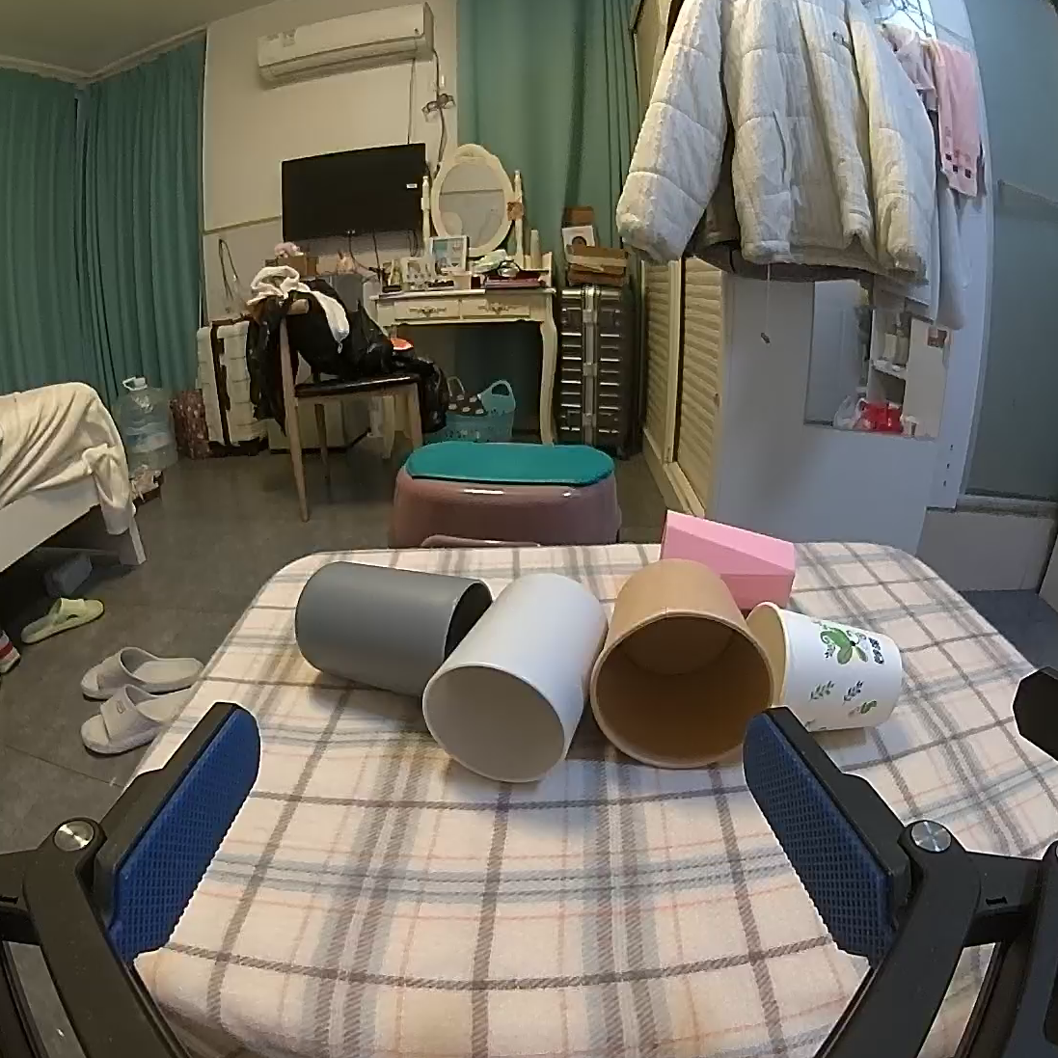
1. If I want a cropped picture showing the tan cup located at (679,680) without the grey cup located at (368,623), should I cut from the left or right side?
left
2. Suppose the planner flips the frame vertically. Which side, right or left, holds the grey cup located at (368,623)?
left
